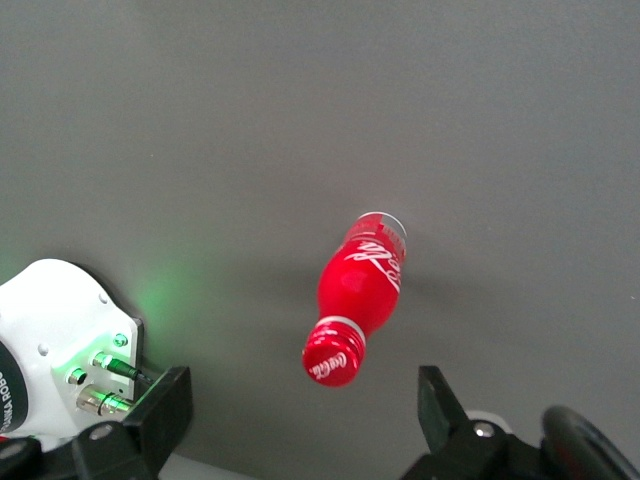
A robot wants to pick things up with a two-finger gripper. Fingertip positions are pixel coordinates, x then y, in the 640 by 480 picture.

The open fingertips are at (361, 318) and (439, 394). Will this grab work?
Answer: No

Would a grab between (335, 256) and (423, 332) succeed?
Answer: No

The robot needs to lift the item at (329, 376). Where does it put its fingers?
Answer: [[297, 312], [387, 346]]

